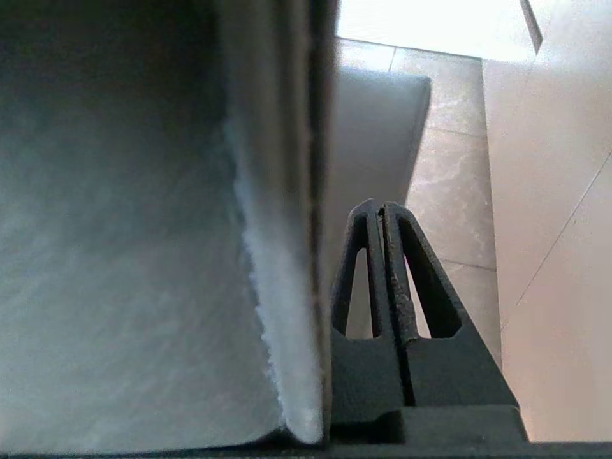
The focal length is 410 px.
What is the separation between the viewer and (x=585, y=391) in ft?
1.57

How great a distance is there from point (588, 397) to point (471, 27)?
5.420 ft

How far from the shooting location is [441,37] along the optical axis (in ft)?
5.74

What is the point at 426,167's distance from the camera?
1.25 m

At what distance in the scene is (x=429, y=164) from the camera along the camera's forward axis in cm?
126.1

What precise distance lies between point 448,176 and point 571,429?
2.789ft

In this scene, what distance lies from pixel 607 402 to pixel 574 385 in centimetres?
8.7

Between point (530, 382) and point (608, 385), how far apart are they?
0.25m

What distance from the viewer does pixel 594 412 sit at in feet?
1.47

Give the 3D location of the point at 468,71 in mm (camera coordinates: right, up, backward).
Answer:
(683, 661, -1649)

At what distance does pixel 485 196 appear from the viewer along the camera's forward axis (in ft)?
3.78

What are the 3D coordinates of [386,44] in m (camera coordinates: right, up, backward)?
(0.368, 0.842, -1.838)

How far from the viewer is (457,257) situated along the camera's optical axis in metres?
1.01

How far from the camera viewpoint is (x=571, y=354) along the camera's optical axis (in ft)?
1.77

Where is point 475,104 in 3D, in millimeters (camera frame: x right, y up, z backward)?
(640, 473, -1485)

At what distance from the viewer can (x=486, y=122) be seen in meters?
1.39

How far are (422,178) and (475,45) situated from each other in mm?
887
